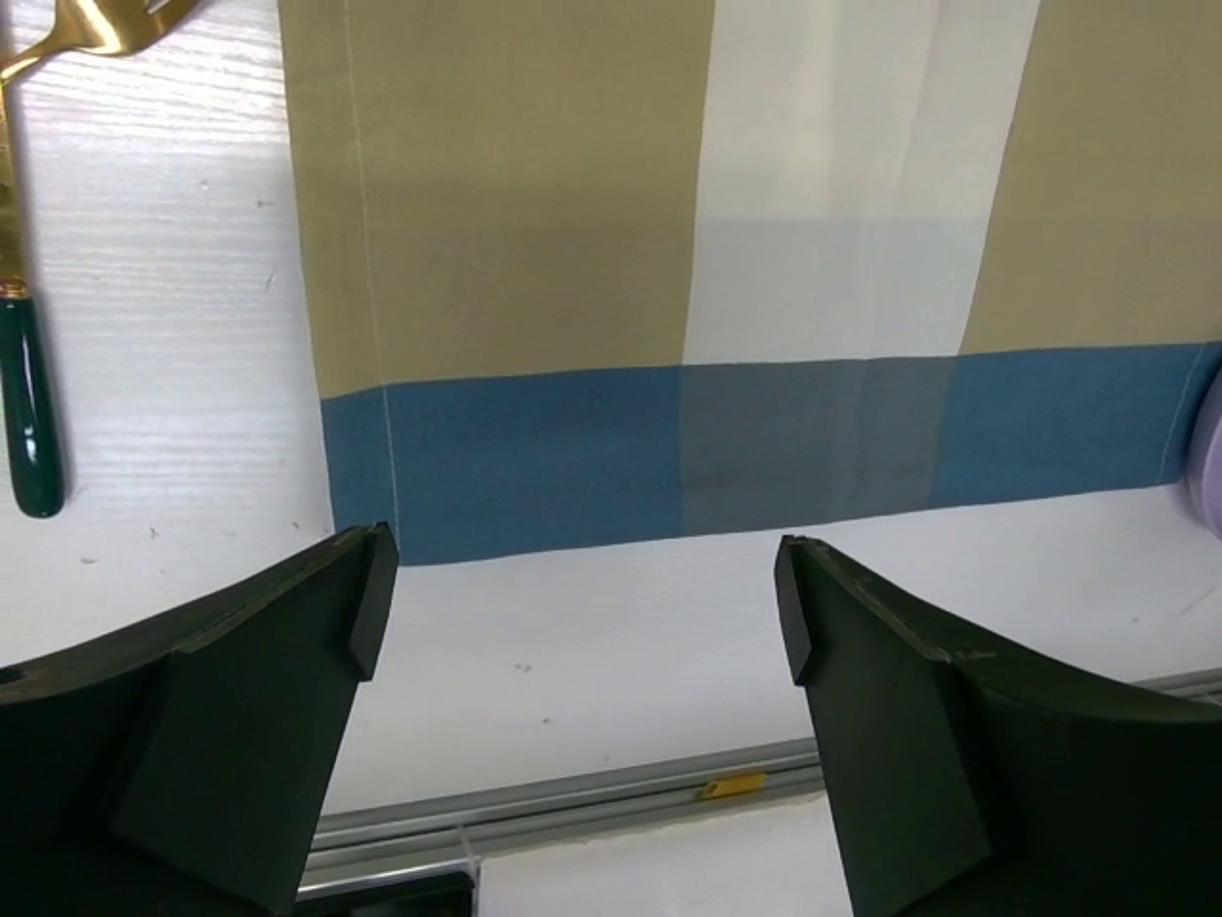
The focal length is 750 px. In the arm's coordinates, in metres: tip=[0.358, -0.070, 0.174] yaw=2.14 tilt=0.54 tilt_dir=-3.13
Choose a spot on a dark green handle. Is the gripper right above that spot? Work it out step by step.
Dark green handle: at (35, 463)
Going straight down, the gripper lands at: (473, 343)
Offset right in the image ≈ -0.153 m
Offset up in the image ≈ -0.030 m
Image right, in the arm's axes = (cos(yaw), sin(yaw)) = (cos(2.14), sin(2.14)) = (-0.539, 0.842)
Image up, in the arm's axes = (-sin(yaw), cos(yaw)) = (-0.842, -0.539)
Move = offset right × image right + offset up × image up = -0.153 × (-0.539, 0.842) + (-0.030) × (-0.842, -0.539) = (0.108, -0.113) m
Goal = tip + move = (0.358, -0.070) + (0.108, -0.113) = (0.466, -0.183) m
Distance to move = √(0.108² + (-0.113)²) = 0.156 m
Lined up (within 0.02 m)? 0.156 ≥ 0.02, so no
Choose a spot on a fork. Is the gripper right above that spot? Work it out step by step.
Fork: at (107, 33)
Going straight down, the gripper lands at: (473, 343)
Offset right in the image ≈ -0.100 m
Offset up in the image ≈ 0.100 m
Image right, in the arm's axes = (cos(yaw), sin(yaw)) = (cos(2.14), sin(2.14)) = (-0.539, 0.842)
Image up, in the arm's axes = (-sin(yaw), cos(yaw)) = (-0.842, -0.539)
Move = offset right × image right + offset up × image up = -0.100 × (-0.539, 0.842) + 0.100 × (-0.842, -0.539) = (-0.030, -0.138) m
Goal = tip + move = (0.358, -0.070) + (-0.030, -0.138) = (0.328, -0.208) m
Distance to move = √((-0.030)² + (-0.138)²) = 0.141 m
Lined up (within 0.02 m)? 0.141 ≥ 0.02, so no
